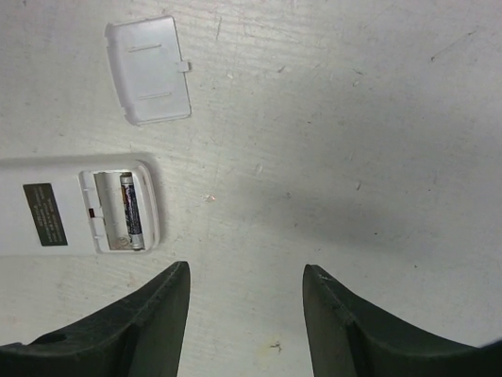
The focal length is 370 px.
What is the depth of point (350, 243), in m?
0.211
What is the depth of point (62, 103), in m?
0.201
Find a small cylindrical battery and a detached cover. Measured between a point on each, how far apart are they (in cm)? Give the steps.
Small cylindrical battery: at (128, 194), depth ≈ 20.2 cm
Detached cover: at (143, 51), depth ≈ 18.7 cm
Gap across the image ≈ 7.2 cm
Depth gap = 20.2 - 18.7 = 1.5 cm
Distance = √(gap across the image² + depth gap²) = √(7.2² + 1.5²) = 7.4 cm
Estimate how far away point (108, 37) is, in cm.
18.6
